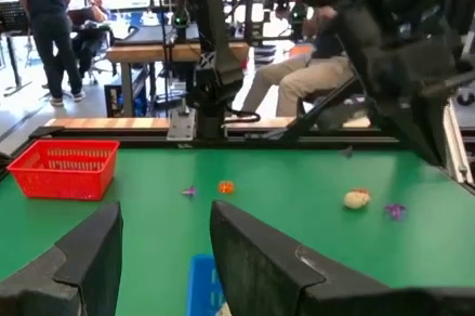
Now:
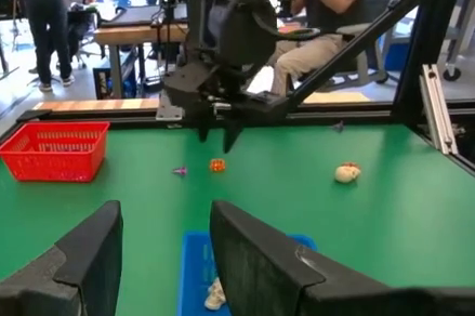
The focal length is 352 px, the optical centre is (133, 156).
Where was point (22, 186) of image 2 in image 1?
[31, 203]
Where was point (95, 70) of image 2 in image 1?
[106, 87]
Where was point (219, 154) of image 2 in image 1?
[228, 176]
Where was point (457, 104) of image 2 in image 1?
[470, 131]
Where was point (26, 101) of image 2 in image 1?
[38, 115]
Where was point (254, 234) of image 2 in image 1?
on the gripper
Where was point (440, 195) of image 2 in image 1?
[454, 225]
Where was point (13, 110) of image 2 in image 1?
[24, 124]
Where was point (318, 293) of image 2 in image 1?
on the gripper
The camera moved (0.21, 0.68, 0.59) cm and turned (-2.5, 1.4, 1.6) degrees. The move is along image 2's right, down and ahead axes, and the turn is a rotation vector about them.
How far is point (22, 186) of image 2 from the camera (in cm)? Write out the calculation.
Same point in image 1: (31, 203)
Lens distortion: small
Corrected for the turn = (31, 203) rotated by (2.5, -1.4, -1.6) degrees = (23, 191)
Shift in y = 191 - 186 = 5 px, too small to triangulate
Depth by eye ≈ 53.6 cm
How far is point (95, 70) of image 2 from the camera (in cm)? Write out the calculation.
Same point in image 1: (106, 87)
Lens distortion: small
Corrected for the turn = (106, 87) rotated by (2.5, -1.4, -1.6) degrees = (95, 72)
Shift in y = 72 - 70 = 2 px, too small to triangulate
Depth by eye ≈ 261.6 cm
